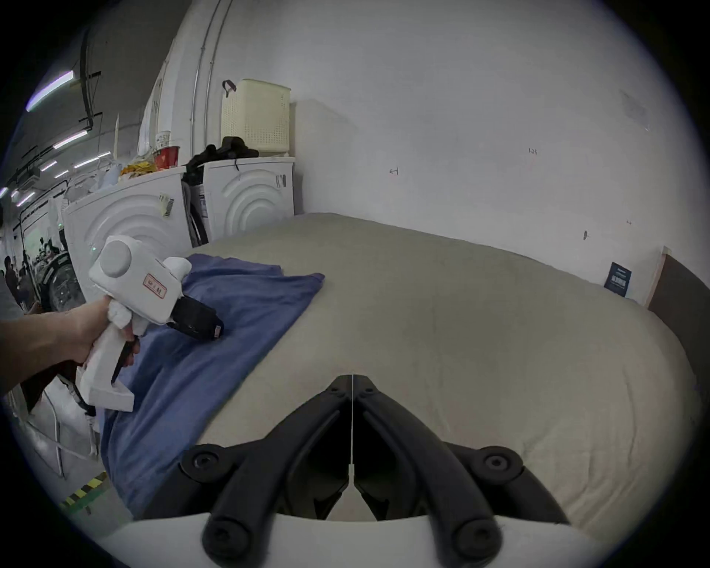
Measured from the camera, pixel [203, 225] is 79.7 centimetres away.
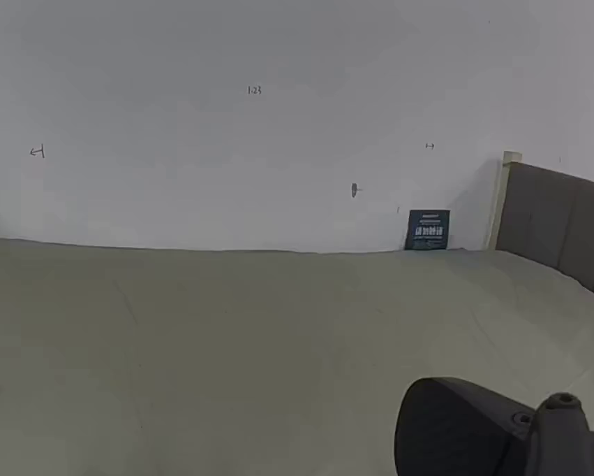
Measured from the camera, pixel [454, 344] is 75.1 centimetres away.
